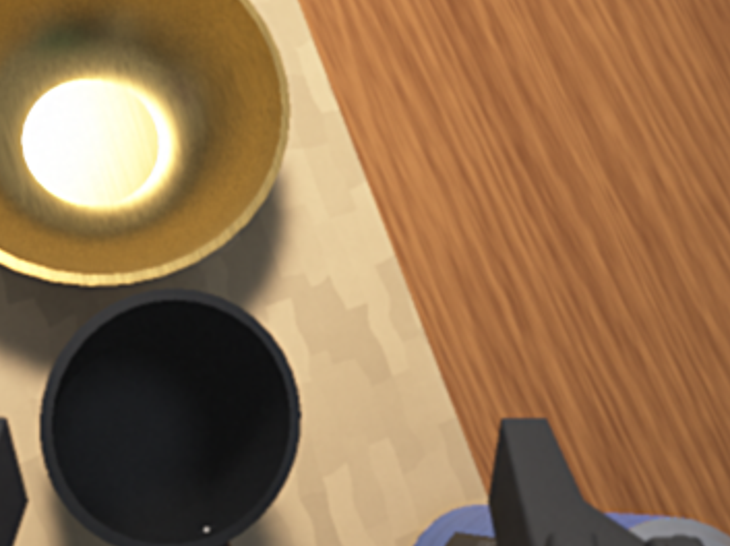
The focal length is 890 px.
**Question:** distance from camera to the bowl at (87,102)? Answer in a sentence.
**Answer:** The distance from the camera to the bowl at (87,102) is 331 millimetres.

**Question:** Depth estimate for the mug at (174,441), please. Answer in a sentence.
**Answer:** Looking through the camera, the mug at (174,441) is about 316 millimetres away.

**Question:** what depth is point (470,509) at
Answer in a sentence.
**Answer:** Relative to the camera, point (470,509) sits at a depth of 334 millimetres.

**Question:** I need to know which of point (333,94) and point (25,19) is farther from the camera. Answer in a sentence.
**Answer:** Between point (333,94) and point (25,19), the object deeper in the scene is point (333,94).

